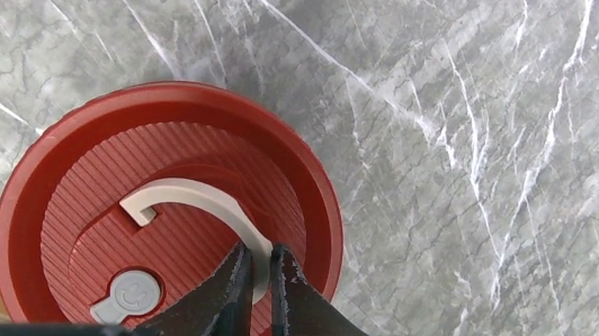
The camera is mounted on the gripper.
(1) Are my fingertips within 3cm of the red lid? True or false?
Solution: false
